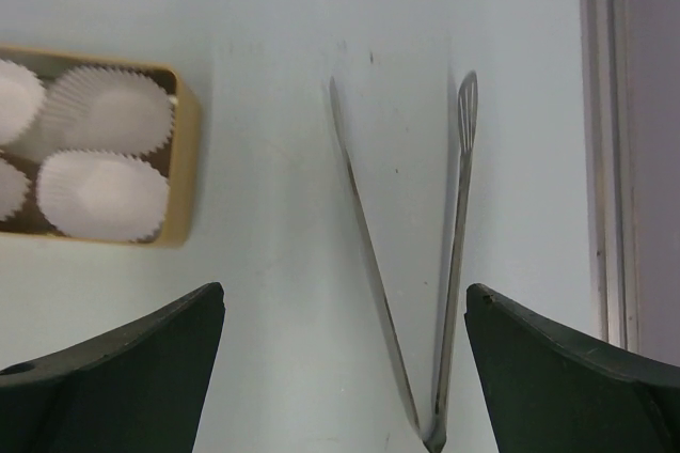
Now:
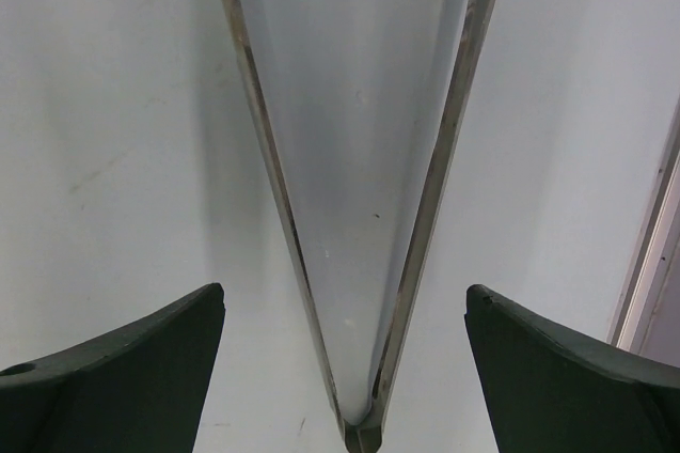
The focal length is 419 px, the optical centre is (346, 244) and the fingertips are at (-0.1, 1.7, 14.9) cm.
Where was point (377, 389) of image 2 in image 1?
[438, 406]
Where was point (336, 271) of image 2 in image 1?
[405, 315]
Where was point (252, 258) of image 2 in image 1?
[355, 313]
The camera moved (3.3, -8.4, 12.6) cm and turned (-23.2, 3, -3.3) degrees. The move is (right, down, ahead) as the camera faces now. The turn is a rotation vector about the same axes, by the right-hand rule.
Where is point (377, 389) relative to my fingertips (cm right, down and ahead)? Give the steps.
In image 1: (438, 406)
Lens distortion: small
With the camera's turn undone = (438, 406) rotated by (23.2, -3, 3.3) degrees = (406, 232)
Disparity in y = 232 − 389 = -157 px
Pixels from centre = 232 − 244 = -12 px
Depth = (focal length × move down − pixels from centre × move ahead) ÷ disparity = (419 × (-8.4) − (-12) × 12.6) ÷ (-157) = (-3519.6 − (-151.2)) ÷ (-157) = -3368.4 ÷ (-157) = 21.5 cm
Right of the camera = (x − centre x) × depth ÷ focal length = (377 − 346) × 21.5 ÷ 419 = 1.6 cm
Down from the camera = (y − centre y) × depth ÷ focal length = (389 − 244) × 21.5 ÷ 419 = 7.4 cm
From the fingertips = (right, down, depth) − fingertips = (1.6, 7.4, 21.5) − (-0.1, 1.7, 14.9) = (1.7, 5.7, 6.6) cm
Would the fingertips close on that exact spot? no
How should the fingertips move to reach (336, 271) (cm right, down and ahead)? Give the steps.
In image 1: (405, 315)
Lens distortion: small
With the camera's turn undone = (405, 315) rotated by (23.2, -3, 3.3) degrees = (384, 146)
Disparity in y = 146 − 271 = -125 px
Pixels from centre = 146 − 244 = -98 px
Depth = (focal length × move down − pixels from centre × move ahead) ÷ disparity = (419 × (-8.4) − (-98) × 12.6) ÷ (-125) = (-3519.6 − (-1234.8)) ÷ (-125) = -2284.8 ÷ (-125) = 18.3 cm
Right of the camera = (x − centre x) × depth ÷ focal length = (336 − 346) × 18.3 ÷ 419 = -0.4 cm
Down from the camera = (y − centre y) × depth ÷ focal length = (271 − 244) × 18.3 ÷ 419 = 1.2 cm
From the fingertips = (right, down, depth) − fingertips = (-0.4, 1.2, 18.3) − (-0.1, 1.7, 14.9) = (-0.3, -0.5, 3.4) cm
Would the fingertips close on that exact spot? no
